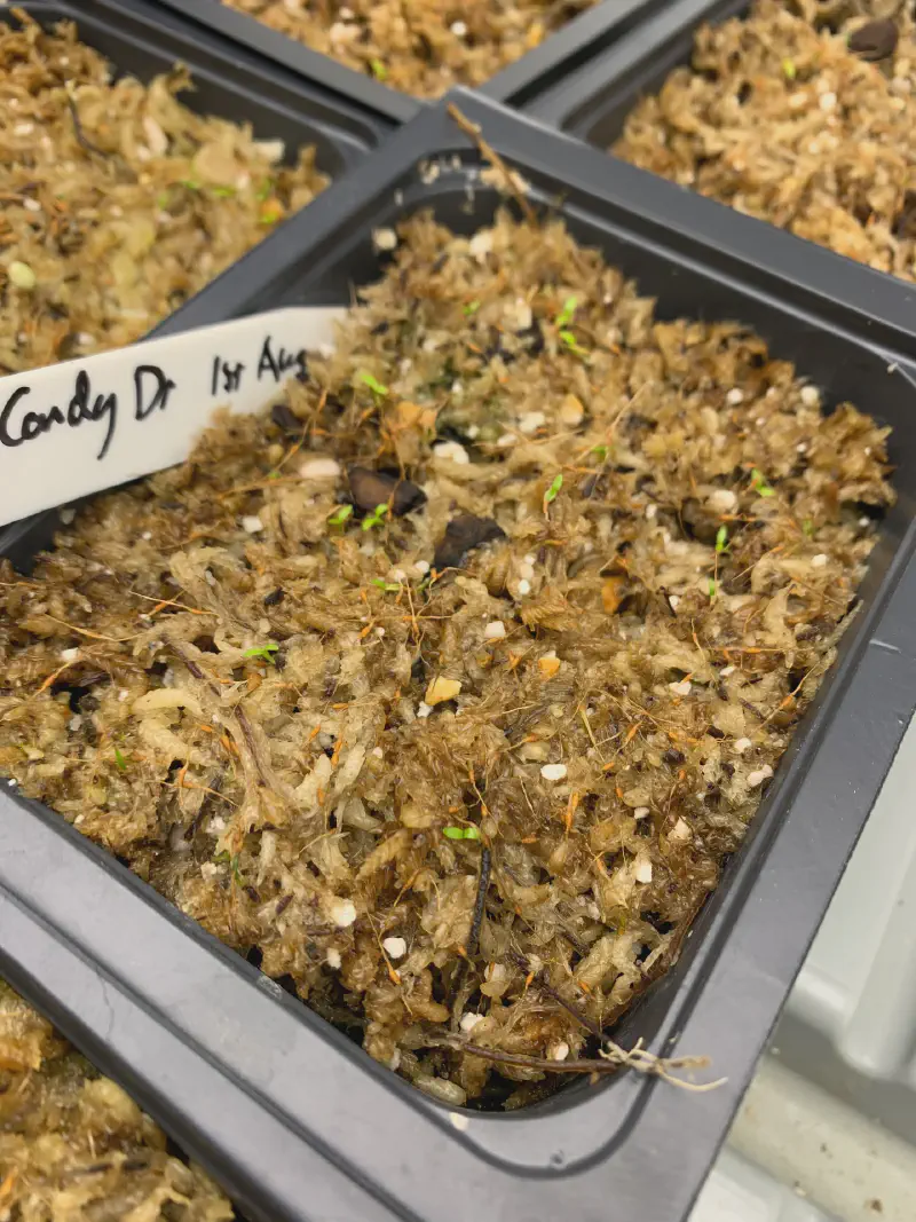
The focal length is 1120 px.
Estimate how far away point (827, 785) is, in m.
0.108
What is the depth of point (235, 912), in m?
0.109
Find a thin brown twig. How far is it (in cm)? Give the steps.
Location: (600, 1062)
Endpoints: (449, 1045), (727, 1079)
Size in pixels = √((727 - 449)² + (1079 - 1045)²) = 280 px
True size ≈ 2.5 cm
Depth = focal length × true size / size in pixels = 1120 × 2.5 / 280 = 10.0 cm
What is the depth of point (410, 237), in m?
0.160
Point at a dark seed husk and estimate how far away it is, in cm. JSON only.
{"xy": [384, 491], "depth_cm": 13.9}
